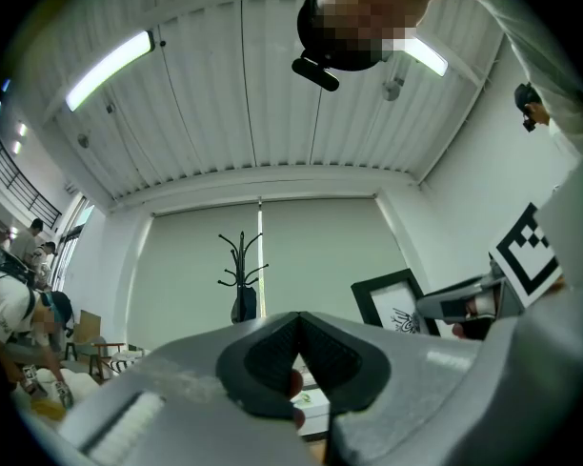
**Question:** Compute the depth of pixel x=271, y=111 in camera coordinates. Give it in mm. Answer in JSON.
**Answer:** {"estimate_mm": 1206}

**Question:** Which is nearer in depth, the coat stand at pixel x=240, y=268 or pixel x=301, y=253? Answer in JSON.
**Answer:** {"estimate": "coat stand at pixel x=240, y=268"}

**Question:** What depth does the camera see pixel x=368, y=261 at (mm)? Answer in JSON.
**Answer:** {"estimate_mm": 1474}

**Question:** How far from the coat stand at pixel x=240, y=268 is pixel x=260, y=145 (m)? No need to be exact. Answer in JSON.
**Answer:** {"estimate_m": 1.41}

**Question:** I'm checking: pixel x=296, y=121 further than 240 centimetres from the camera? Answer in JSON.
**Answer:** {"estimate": false}

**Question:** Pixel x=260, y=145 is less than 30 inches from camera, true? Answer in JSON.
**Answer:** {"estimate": false}

